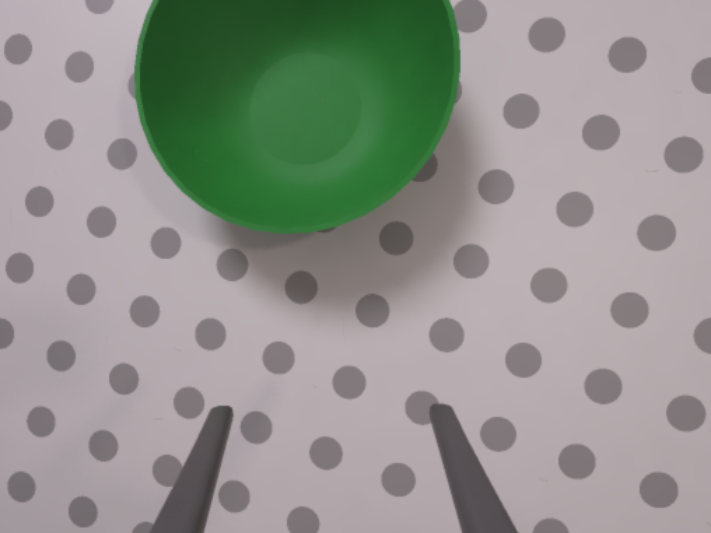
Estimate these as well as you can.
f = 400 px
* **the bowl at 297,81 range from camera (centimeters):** 25.5
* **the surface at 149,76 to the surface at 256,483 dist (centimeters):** 25.1
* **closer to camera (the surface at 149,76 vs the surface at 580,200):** surface at 149,76
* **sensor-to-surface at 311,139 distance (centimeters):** 25.3
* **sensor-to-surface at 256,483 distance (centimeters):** 24.6
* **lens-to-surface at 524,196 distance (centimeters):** 25.1
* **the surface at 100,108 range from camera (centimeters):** 26.2
